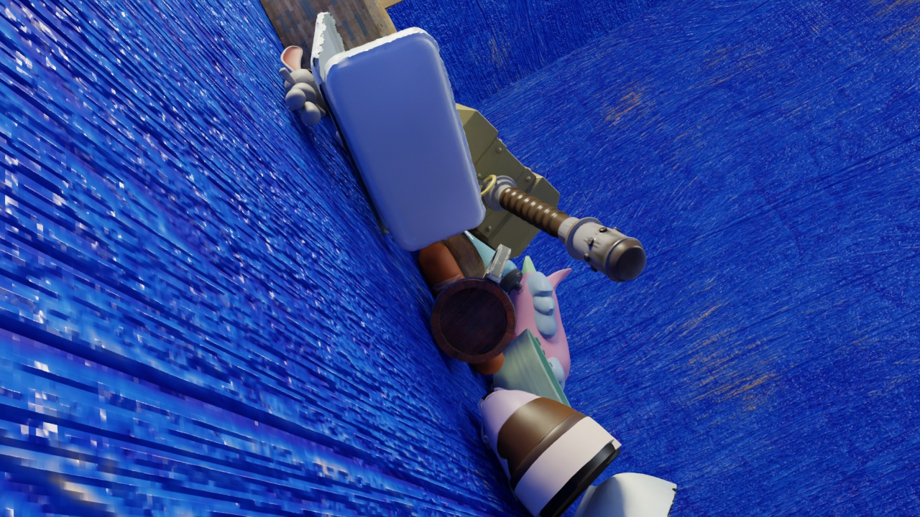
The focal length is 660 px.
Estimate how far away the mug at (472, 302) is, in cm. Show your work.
Opposite edges: (433, 244), (491, 360)
Actual size: about 13.2 cm
Apparent size = sqrt((491 - 433)^2 + (360 - 244)^2) = 130 px
Distance = focal length * actual size / apparent size = 660 * 13.2 / 130 = 67.0 cm
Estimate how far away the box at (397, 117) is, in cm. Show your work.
Opposite edges: (327, 13), (419, 250)
Actual size: about 22.4 cm
Apparent size = sqrt((419 - 327)^2 + (250 - 13)^2) = 254 px
Distance = focal length * actual size / apparent size = 660 * 22.4 / 254 = 58.2 cm
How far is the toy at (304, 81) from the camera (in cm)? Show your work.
Opposite edges: (284, 49), (314, 126)
Actual size: about 6.8 cm
Apparent size = sqrt((314 - 284)^2 + (126 - 49)^2) = 83 px
Distance = focal length * actual size / apparent size = 660 * 6.8 / 83 = 54.1 cm
